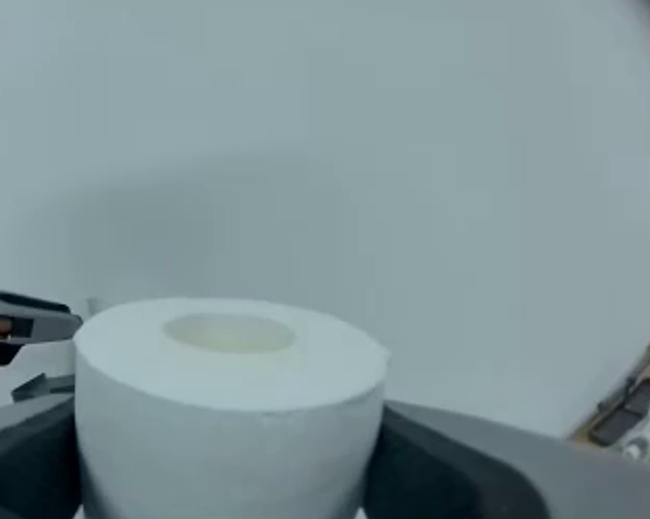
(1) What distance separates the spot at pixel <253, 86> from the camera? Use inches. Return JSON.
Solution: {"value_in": 17.5}
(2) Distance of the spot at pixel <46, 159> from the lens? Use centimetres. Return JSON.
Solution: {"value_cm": 32.1}
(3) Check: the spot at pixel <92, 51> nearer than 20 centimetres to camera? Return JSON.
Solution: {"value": false}
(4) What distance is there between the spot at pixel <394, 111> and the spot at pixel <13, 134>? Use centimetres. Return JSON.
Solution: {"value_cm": 62.8}
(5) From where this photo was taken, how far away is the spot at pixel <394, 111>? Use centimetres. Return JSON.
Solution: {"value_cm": 52.8}
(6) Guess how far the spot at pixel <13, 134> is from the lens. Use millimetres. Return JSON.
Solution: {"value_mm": 298}
